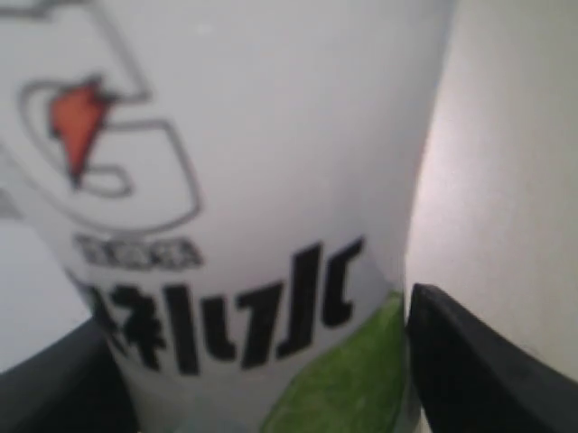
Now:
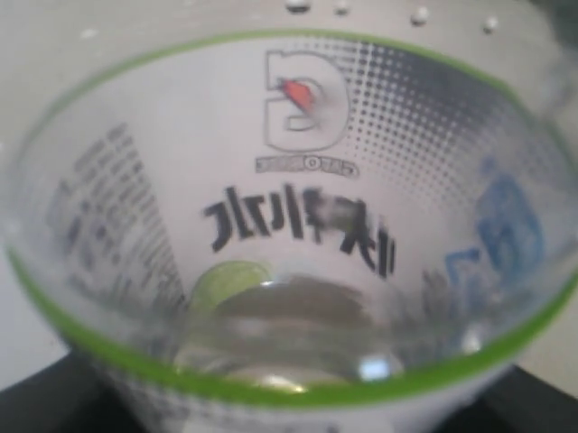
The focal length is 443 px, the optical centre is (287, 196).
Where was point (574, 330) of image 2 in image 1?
out of view
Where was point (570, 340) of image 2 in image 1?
out of view
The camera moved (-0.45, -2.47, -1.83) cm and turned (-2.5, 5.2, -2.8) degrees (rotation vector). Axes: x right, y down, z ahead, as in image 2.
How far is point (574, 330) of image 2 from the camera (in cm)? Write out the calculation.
Same point in image 1: out of view, so can't triangulate
Depth by eye ≈ 19.4 cm
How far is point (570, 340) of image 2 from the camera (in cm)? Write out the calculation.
Same point in image 1: out of view, so can't triangulate
Depth by eye ≈ 19.0 cm
